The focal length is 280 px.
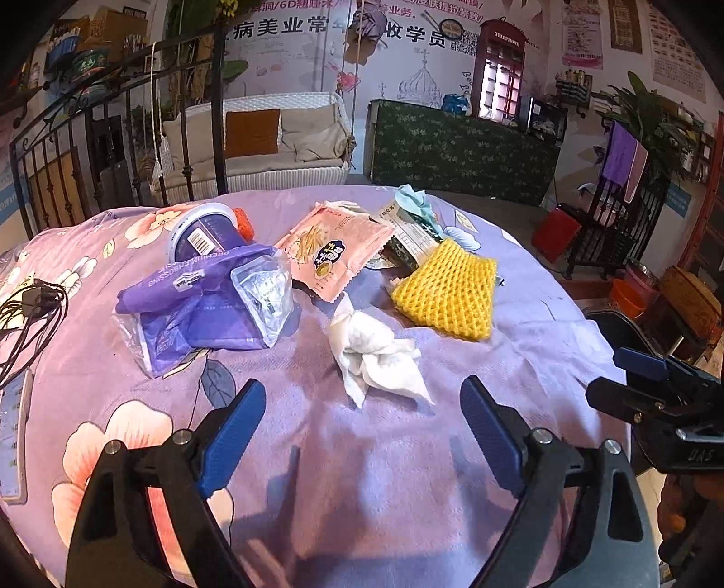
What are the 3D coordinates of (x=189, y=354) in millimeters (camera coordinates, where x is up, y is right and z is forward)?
(-41, -143, 195)

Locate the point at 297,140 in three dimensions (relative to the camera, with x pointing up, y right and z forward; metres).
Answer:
(0.985, -0.391, 1.424)

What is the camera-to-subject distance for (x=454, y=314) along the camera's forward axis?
0.23 meters

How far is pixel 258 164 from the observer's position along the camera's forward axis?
1.27 m

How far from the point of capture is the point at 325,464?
0.14 metres

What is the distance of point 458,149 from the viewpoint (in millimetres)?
1986

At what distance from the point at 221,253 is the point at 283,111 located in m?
1.76

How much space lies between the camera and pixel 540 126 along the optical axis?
1921 millimetres

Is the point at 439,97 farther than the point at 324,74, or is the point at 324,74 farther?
the point at 439,97

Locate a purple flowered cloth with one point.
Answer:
(363, 475)

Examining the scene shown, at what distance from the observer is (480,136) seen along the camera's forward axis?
1.92m

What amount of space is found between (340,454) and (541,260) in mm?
1748

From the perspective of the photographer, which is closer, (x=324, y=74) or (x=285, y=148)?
(x=285, y=148)

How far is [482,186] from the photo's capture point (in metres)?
2.21

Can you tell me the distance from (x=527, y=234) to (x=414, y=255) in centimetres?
191.5

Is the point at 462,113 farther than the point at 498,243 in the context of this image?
Yes

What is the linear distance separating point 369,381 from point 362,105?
2.60m

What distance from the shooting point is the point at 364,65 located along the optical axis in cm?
176.0

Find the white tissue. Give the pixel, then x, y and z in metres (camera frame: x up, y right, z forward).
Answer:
(375, 353), at (-0.031, 0.008, 0.176)
